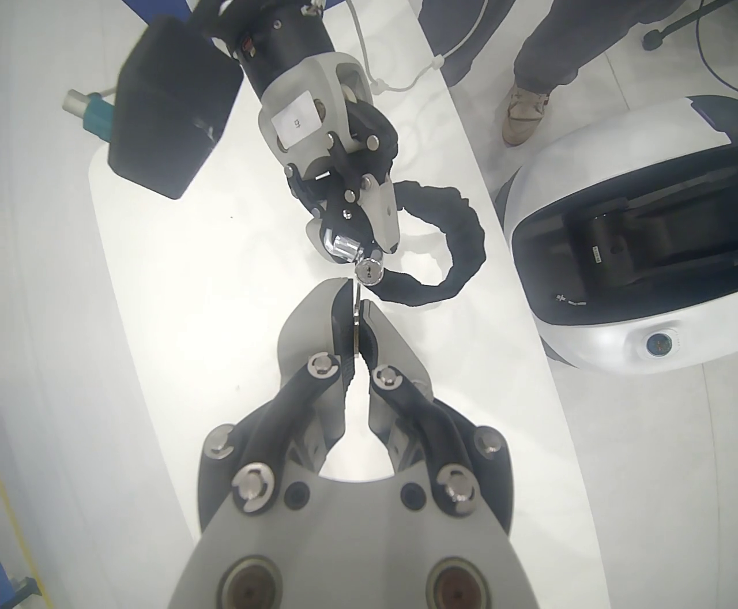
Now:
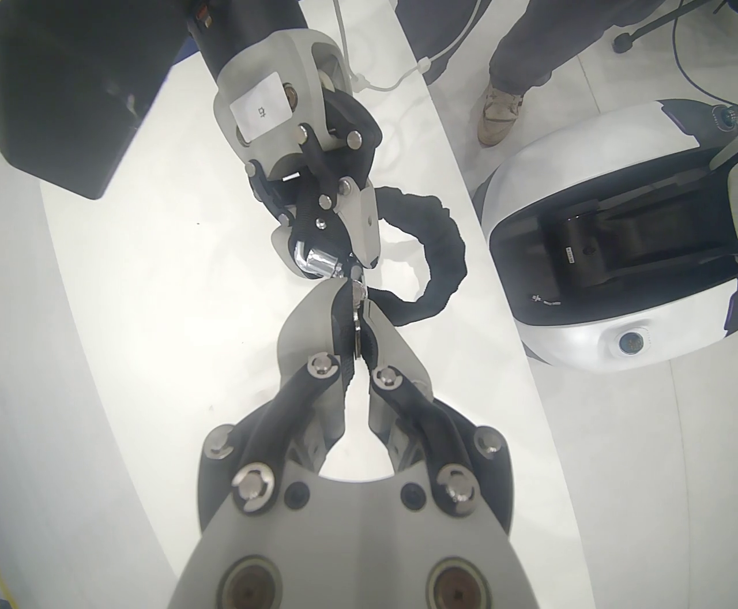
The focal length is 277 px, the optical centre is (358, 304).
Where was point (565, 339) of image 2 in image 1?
[590, 340]
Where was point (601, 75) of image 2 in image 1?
[630, 72]
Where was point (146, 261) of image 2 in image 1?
[184, 253]
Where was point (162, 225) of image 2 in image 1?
[198, 220]
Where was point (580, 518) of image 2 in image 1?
[603, 529]
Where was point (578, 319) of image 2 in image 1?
[603, 319]
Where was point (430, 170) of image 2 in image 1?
[448, 166]
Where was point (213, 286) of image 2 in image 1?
[243, 276]
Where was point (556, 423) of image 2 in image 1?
[581, 429]
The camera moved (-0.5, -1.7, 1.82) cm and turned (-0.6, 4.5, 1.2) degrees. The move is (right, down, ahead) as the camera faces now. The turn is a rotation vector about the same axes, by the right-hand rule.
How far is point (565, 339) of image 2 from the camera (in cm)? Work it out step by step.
Same point in image 1: (590, 340)
Lens distortion: too large to triangulate
Depth by eye ≈ 62.9 cm
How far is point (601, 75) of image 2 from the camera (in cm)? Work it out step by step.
Same point in image 1: (630, 72)
Lens distortion: too large to triangulate
Depth by eye ≈ 86.5 cm
